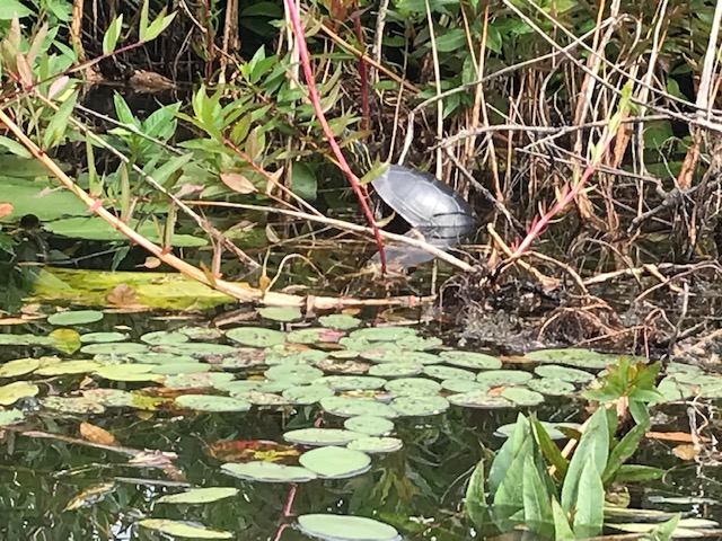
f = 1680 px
The depth of the green lily pad near x=269, y=472 is 1.6m.
In terms of distance to the camera, between the green leaf near x=586, y=451 and the surface at x=472, y=388 the larger belongs to the surface at x=472, y=388.
Looking through the camera, the surface at x=417, y=426 is about 1.8m away.
